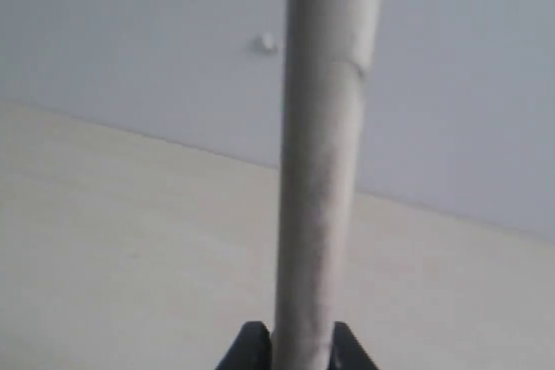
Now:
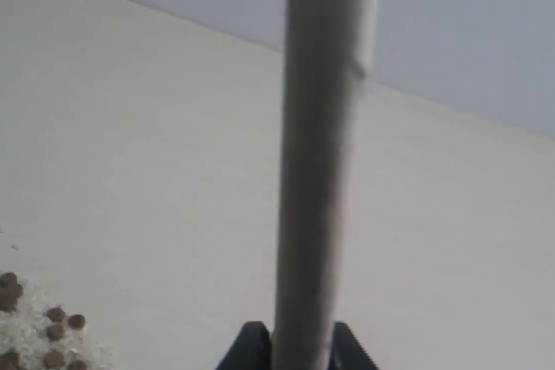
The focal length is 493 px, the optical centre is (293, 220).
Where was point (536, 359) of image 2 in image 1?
out of view
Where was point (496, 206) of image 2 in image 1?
out of view
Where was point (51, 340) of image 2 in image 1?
out of view
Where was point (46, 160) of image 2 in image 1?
out of view
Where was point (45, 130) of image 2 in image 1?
out of view
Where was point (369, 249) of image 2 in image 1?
out of view
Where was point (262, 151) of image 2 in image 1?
out of view
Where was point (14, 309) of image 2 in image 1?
out of view
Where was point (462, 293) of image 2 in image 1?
out of view
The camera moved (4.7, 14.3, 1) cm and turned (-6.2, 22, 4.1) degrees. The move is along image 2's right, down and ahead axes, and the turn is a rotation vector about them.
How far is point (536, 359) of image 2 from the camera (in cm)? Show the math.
In image 1: out of view, so can't triangulate
Depth by eye ≈ 34.8 cm
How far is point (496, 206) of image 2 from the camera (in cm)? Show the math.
In image 1: out of view, so can't triangulate
Depth by eye ≈ 47.8 cm
